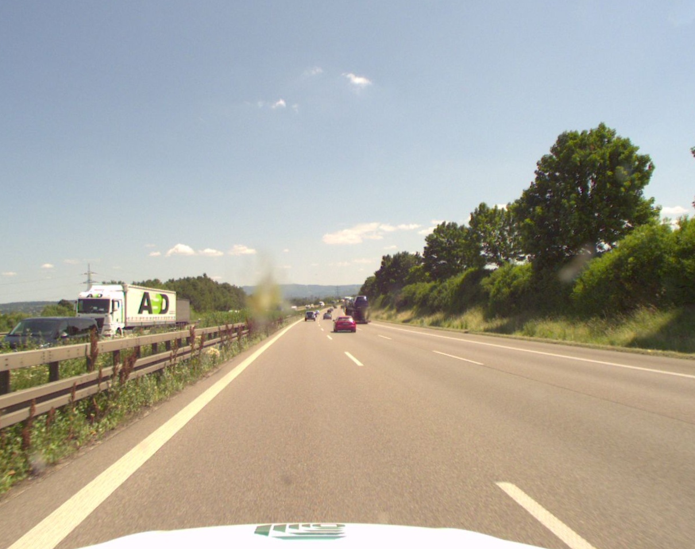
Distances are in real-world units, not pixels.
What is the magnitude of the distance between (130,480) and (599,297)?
114 feet

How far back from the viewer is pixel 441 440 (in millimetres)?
6772

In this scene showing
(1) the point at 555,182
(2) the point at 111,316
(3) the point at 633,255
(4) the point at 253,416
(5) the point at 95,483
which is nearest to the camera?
(5) the point at 95,483

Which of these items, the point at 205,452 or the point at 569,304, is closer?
the point at 205,452

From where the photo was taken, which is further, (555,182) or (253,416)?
(555,182)

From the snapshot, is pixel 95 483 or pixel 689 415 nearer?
pixel 95 483

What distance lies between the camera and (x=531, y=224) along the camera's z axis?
44.5 metres

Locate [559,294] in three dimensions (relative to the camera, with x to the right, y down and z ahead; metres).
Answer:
(14.97, 1.61, 42.00)

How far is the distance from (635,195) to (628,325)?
14.6m

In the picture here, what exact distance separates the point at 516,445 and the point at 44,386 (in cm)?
604

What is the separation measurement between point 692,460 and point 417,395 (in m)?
5.23

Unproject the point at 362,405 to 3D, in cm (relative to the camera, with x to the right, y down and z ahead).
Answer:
(20, 221, 934)

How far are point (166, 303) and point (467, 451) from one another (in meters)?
44.8

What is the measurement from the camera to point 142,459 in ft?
18.8

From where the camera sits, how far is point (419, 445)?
6.60 metres

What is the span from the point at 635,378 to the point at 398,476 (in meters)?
10.6

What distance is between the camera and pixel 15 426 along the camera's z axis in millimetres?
5722

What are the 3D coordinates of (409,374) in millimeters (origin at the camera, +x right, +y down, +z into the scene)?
(1494, 2569, 14420)

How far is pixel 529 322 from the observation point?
145 feet

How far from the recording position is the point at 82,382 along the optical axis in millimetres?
7286

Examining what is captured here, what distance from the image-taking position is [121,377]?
792 centimetres

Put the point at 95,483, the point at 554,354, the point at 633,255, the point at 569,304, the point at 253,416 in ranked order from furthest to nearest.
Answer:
the point at 569,304
the point at 633,255
the point at 554,354
the point at 253,416
the point at 95,483

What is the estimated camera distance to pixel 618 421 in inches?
323
